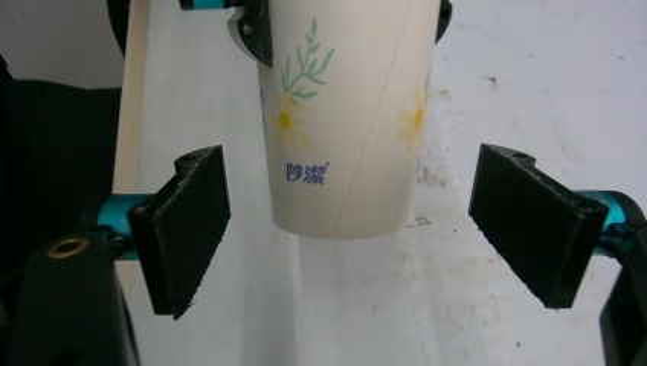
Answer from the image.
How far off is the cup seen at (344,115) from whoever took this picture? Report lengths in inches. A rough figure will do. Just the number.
4
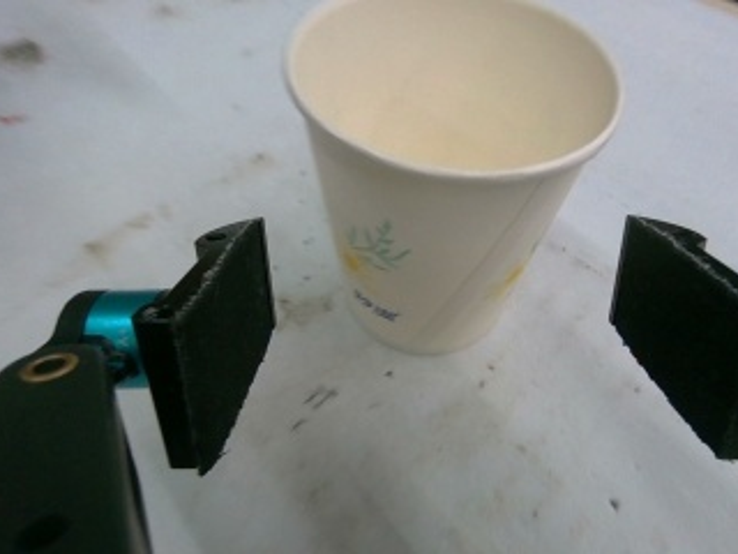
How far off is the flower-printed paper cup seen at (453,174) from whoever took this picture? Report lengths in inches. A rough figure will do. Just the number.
3
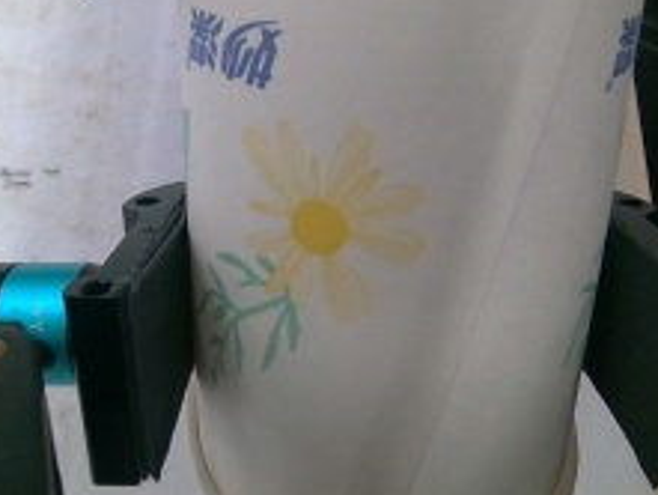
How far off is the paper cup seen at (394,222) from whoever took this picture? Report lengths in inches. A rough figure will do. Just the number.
2
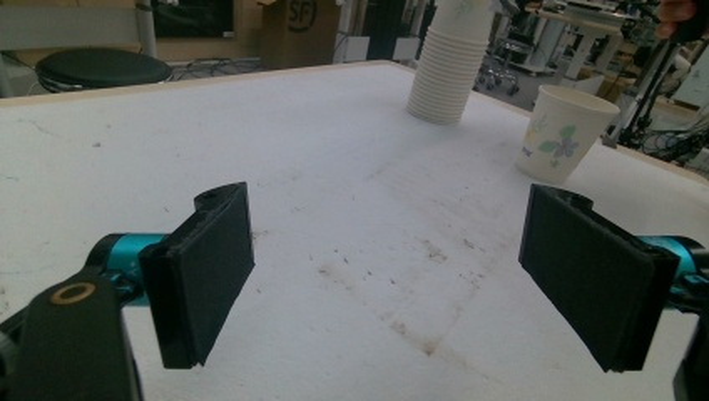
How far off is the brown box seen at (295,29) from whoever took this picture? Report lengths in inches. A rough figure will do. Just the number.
95
